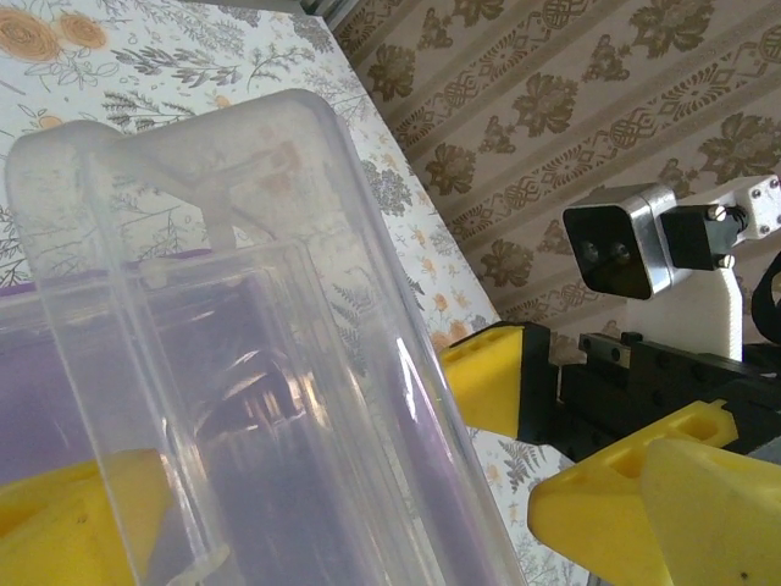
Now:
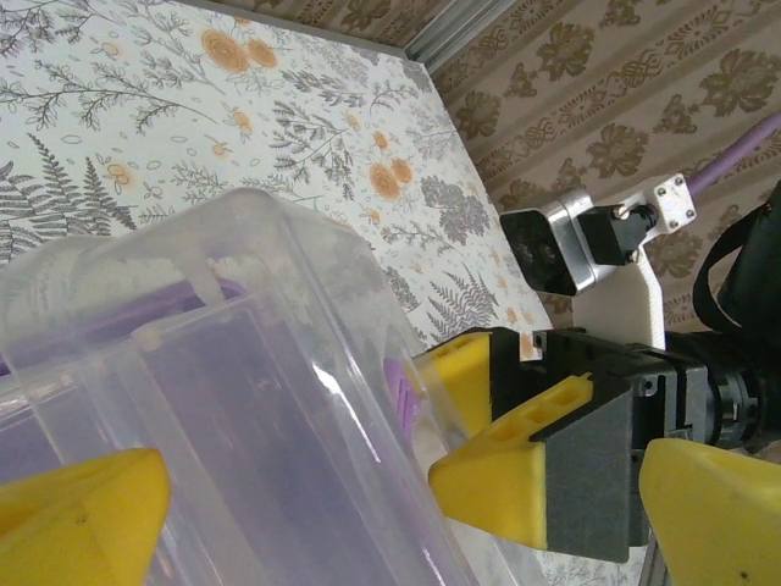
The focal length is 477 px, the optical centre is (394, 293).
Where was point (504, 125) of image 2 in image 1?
[421, 82]
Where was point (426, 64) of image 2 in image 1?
[325, 16]
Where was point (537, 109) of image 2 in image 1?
[455, 61]
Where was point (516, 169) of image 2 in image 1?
[440, 131]
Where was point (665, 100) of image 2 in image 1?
[593, 42]
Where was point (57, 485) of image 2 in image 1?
on the gripper
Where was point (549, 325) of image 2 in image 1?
[488, 303]
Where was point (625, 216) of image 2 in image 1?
moved
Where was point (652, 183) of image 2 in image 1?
moved
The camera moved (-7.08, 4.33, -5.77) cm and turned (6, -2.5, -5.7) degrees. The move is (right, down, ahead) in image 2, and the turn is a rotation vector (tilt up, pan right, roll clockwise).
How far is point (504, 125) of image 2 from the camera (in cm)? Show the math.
Match in image 1: (421, 82)
Lens distortion: small
Corrected for the turn = (421, 82) rotated by (-6, 2.5, 5.7) degrees = (458, 143)
Disparity in x = 458 - 504 = -46 px
Pixels from centre = 458 - 394 = 64 px
Depth = (focal length * move right - pixels from centre * move ahead) / disparity = (477 * (-7.08) - 64 * (-5.77)) / (-46) = (-3377.16 - (-369.28)) / (-46) = -3007.88 / (-46) = 65.4 cm
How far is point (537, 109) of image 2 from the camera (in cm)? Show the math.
Match in image 1: (455, 61)
Lens distortion: small
Corrected for the turn = (455, 61) rotated by (-6, 2.5, 5.7) degrees = (493, 126)
Disparity in x = 493 - 537 = -44 px
Pixels from centre = 493 - 394 = 99 px
Depth = (focal length * move right - pixels from centre * move ahead) / disparity = (477 * (-7.08) - 99 * (-5.77)) / (-44) = (-3377.16 - (-571.23)) / (-44) = -2805.93 / (-44) = 63.8 cm
